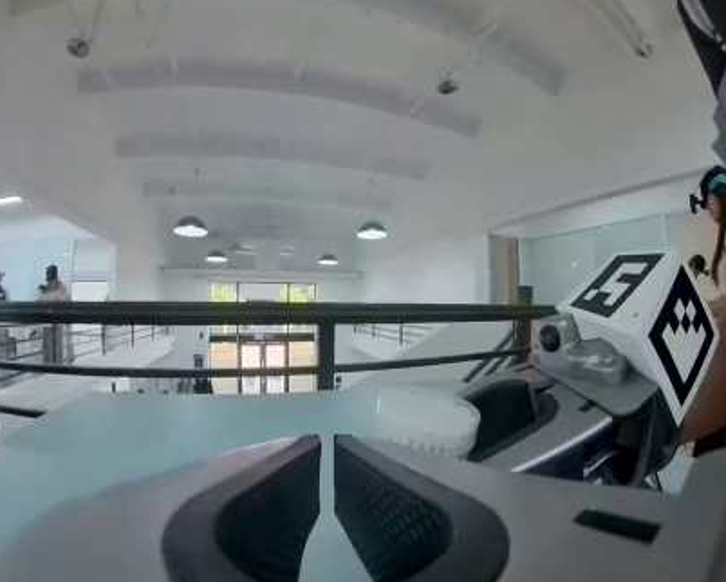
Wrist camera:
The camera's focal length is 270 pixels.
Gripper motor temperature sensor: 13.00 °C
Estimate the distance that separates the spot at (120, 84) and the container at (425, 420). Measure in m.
4.60 meters.
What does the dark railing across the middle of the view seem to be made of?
Painted metal
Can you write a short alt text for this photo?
A wrist-level view past a gripper's two dark fingers toward a railing and a bright, open hall with hanging lamps.
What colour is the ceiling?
The ceiling is white.
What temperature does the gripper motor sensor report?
13.00 °C
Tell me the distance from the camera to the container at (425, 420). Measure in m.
0.13 meters.
